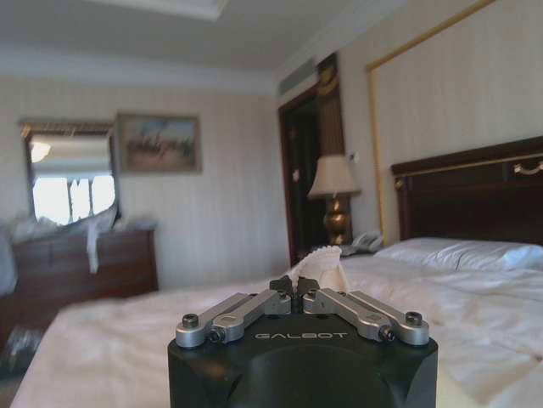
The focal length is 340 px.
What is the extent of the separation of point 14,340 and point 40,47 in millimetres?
2371

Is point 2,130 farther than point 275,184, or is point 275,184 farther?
point 275,184

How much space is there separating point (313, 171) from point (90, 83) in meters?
2.406

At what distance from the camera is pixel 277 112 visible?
12.948 feet

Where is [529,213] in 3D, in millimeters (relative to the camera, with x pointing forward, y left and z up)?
(1642, -1270, -26)

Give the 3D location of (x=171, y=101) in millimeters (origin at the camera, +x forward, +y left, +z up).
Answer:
(3448, 1051, 1106)

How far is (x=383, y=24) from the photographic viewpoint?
7.964 ft

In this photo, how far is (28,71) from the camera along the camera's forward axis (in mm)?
2895

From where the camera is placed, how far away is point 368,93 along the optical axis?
261.7 cm

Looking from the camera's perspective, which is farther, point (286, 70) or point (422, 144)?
point (286, 70)

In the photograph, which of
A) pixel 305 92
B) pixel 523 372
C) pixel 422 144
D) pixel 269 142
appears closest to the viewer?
pixel 523 372

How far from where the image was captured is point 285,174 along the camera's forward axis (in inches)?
154.47

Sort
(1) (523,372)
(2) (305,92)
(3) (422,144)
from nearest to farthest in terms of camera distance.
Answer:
(1) (523,372) → (3) (422,144) → (2) (305,92)

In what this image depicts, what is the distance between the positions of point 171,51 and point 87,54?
2.473 ft

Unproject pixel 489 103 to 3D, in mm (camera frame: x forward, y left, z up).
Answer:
(1811, -1182, 575)

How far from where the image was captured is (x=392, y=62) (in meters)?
2.393

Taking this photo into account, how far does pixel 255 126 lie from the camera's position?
3.874 m

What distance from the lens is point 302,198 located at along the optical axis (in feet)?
12.769

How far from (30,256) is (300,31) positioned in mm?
2894

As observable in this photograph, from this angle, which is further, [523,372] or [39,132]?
[39,132]

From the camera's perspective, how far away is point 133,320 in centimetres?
121.9

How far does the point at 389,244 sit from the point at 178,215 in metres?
2.071

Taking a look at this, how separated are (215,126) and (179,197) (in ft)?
2.872
